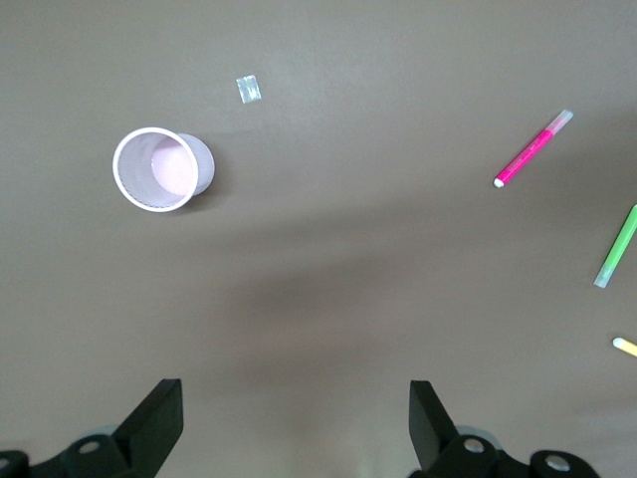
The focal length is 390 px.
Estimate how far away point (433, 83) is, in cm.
49.9
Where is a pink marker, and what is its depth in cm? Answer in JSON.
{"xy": [544, 136], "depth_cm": 51.6}
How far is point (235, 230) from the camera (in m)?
0.530
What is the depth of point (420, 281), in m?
0.564
